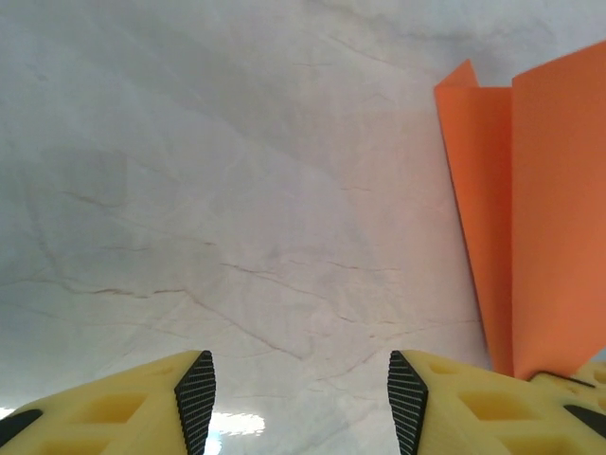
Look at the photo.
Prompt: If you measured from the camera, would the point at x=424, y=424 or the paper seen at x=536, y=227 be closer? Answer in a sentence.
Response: I'd say the point at x=424, y=424.

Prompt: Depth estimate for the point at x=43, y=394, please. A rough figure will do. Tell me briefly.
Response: 11 cm.

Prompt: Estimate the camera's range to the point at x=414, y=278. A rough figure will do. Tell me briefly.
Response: 18 cm or so.

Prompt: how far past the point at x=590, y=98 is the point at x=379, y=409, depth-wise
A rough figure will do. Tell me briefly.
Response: 5 cm, approximately.

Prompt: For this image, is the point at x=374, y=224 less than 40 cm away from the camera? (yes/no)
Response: Yes.

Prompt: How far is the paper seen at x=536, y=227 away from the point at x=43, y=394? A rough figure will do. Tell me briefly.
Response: Best guess: 19 cm.

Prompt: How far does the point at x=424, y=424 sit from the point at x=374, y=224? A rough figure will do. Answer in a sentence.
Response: My estimate is 11 cm.

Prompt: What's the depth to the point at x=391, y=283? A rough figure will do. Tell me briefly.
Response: About 18 cm.

